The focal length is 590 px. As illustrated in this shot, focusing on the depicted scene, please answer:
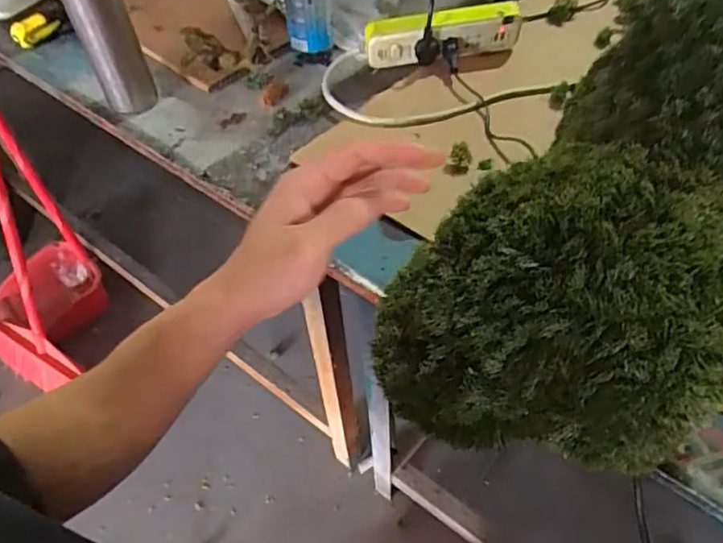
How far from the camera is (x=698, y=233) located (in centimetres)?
37.3

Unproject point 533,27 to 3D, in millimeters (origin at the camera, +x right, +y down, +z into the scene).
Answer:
(249, -345, 873)

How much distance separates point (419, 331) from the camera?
17.62 inches

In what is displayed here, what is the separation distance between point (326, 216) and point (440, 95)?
495mm

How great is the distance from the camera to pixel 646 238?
1.202ft

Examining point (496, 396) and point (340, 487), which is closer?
point (496, 396)

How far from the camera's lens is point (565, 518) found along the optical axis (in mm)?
1112

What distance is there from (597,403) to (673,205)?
0.14 meters

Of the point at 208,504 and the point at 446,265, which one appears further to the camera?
the point at 208,504

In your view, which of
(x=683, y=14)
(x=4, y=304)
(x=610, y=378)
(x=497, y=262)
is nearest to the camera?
(x=610, y=378)

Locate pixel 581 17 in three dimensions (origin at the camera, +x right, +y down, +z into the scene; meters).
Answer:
(0.326, -0.369, 0.894)

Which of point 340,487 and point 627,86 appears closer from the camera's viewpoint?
point 627,86

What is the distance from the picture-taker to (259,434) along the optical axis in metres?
1.32

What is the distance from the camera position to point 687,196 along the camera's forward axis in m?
0.39

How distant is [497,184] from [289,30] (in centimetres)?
52.0

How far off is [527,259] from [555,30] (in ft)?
2.02

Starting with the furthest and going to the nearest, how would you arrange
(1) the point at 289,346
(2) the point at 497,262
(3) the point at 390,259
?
(1) the point at 289,346 > (3) the point at 390,259 > (2) the point at 497,262

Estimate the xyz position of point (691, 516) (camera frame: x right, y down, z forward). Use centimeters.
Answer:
(66.0, 48.9, 110.4)

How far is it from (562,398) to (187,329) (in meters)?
0.25

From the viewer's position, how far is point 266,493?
1201 mm

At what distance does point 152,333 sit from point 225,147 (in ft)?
1.35

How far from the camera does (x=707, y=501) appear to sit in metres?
0.42

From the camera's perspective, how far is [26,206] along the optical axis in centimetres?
175.0
